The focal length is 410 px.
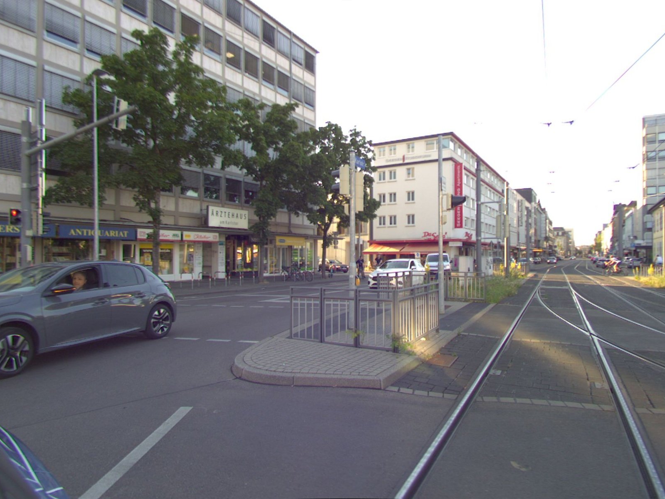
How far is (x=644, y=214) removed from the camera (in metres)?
76.7

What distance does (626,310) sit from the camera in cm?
1206

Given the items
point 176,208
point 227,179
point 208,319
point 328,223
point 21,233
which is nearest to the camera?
point 208,319

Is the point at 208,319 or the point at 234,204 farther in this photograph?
the point at 234,204

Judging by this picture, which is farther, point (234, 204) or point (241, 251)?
point (234, 204)

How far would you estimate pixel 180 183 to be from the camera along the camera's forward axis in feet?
72.4

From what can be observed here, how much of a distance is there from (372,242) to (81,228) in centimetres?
3787

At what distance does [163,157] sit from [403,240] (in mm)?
36172

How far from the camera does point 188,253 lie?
2657 cm

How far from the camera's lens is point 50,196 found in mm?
17452

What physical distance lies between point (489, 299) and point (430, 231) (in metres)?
35.3

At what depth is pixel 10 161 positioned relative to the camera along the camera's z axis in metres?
18.6

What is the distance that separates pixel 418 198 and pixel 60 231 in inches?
1521

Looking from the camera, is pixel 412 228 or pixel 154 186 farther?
pixel 412 228

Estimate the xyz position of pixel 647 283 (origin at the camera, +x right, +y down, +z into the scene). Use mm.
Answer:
(17808, 1854, 22740)

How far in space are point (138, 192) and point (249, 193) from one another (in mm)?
11079

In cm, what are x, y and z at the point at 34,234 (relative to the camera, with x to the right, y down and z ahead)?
(-1041, -50, 1496)

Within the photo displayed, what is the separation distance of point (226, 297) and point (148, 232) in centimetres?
662

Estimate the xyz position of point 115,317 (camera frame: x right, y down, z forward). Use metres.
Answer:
(-3.48, 1.07, 6.83)

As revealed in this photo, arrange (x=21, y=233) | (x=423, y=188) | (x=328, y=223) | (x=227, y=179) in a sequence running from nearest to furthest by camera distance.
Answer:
(x=21, y=233)
(x=227, y=179)
(x=328, y=223)
(x=423, y=188)

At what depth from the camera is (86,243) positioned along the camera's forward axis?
75.2 ft

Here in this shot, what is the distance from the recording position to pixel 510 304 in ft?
45.3

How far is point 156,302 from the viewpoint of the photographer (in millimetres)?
7609
